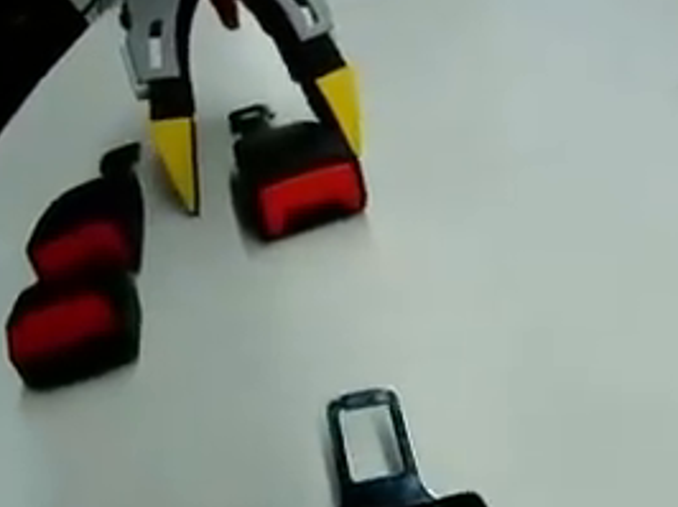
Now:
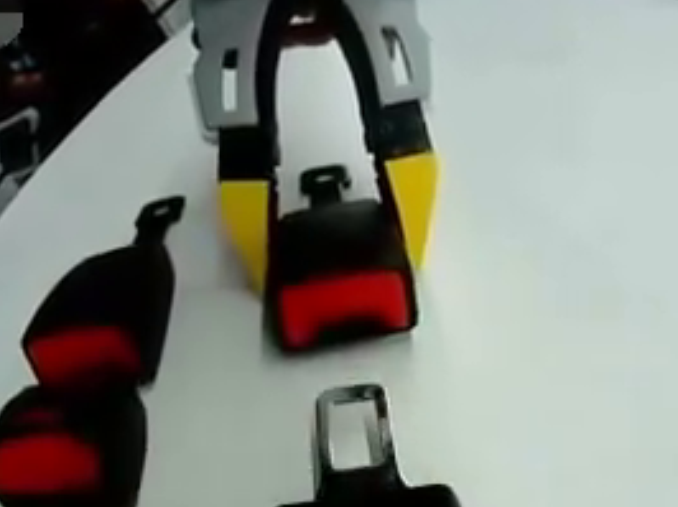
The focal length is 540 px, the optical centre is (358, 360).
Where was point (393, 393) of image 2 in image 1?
[338, 250]
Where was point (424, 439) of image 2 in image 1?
[367, 276]
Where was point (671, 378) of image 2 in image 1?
[564, 222]
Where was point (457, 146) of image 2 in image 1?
[373, 80]
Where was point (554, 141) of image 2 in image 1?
[457, 69]
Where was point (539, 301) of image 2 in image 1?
[449, 180]
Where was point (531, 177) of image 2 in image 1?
[438, 97]
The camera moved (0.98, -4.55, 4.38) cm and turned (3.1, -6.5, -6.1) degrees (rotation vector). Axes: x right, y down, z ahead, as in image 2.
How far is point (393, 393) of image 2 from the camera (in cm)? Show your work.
Match in image 1: (338, 250)
Lens distortion: small
Without the rotation = (338, 250) rotated by (-3.1, 6.5, 6.1) degrees = (409, 282)
Parallax in y = 282 - 393 = -111 px
Pixels from centre = 282 - 360 = -78 px
Depth = (focal length * move down - pixels from centre * move ahead) / parallax = (540 * (-4.55) - (-78) * 4.38) / (-111) = (-2457 - (-341.64)) / (-111) = -2115.36 / (-111) = 19.1 cm
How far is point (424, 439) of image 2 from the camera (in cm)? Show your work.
Match in image 1: (367, 276)
Lens distortion: small
Without the rotation = (367, 276) rotated by (-3.1, 6.5, 6.1) degrees = (436, 310)
Parallax in y = 310 - 439 = -129 px
Pixels from centre = 310 - 360 = -50 px
Depth = (focal length * move down - pixels from centre * move ahead) / parallax = (540 * (-4.55) - (-50) * 4.38) / (-129) = (-2457 - (-219)) / (-129) = -2238 / (-129) = 17.3 cm
